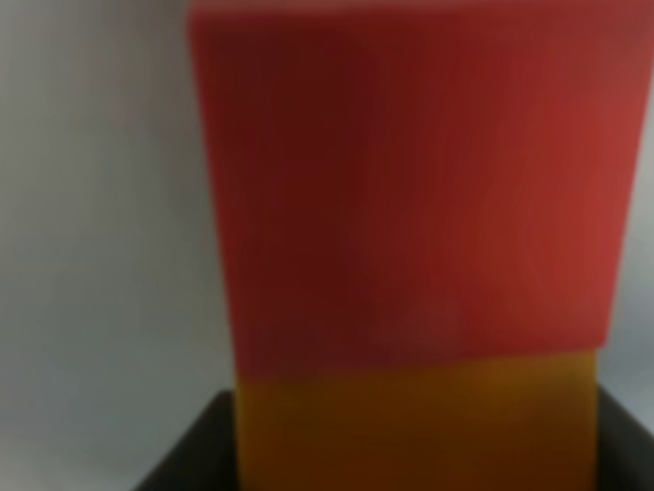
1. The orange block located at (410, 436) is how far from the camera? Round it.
10cm
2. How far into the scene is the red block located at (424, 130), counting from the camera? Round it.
8cm
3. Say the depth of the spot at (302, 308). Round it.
9cm
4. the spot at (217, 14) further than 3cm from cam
yes
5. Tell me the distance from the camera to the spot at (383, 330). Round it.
10cm
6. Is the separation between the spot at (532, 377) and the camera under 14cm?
yes
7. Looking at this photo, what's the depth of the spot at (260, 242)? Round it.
9cm
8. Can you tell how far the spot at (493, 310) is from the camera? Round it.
10cm
